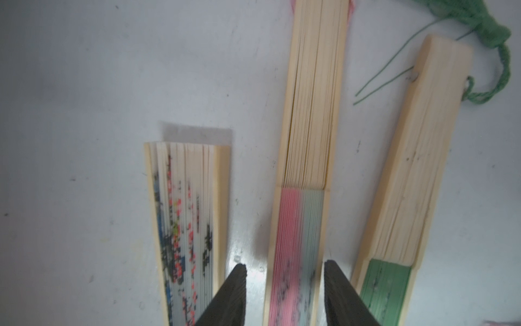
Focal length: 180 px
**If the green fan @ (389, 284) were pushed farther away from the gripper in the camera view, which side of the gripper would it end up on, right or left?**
right

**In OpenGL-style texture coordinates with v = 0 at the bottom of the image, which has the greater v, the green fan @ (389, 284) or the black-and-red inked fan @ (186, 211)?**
the black-and-red inked fan

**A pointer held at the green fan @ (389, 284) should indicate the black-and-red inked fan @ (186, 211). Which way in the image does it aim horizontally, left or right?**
left

